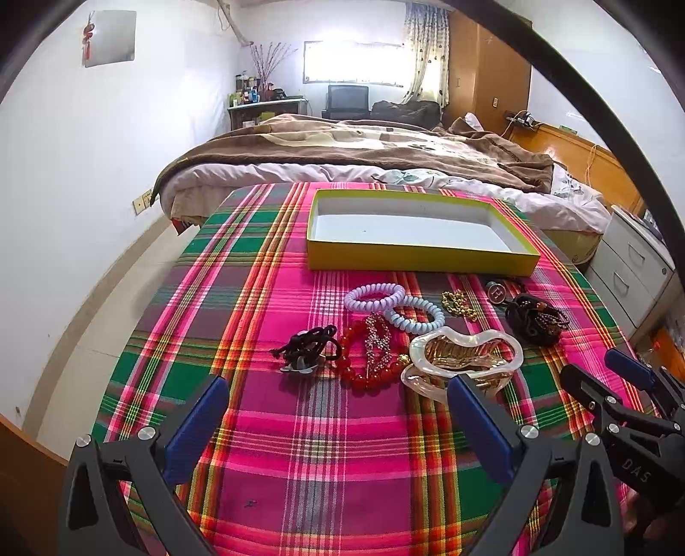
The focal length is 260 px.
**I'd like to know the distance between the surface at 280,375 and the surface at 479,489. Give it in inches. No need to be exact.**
~6in

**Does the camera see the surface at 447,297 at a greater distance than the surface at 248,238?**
Nope

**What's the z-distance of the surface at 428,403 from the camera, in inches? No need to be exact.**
~6in

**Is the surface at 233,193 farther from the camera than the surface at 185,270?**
Yep

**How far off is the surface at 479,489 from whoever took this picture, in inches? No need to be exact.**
~4in

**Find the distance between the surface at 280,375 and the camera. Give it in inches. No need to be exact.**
~7in

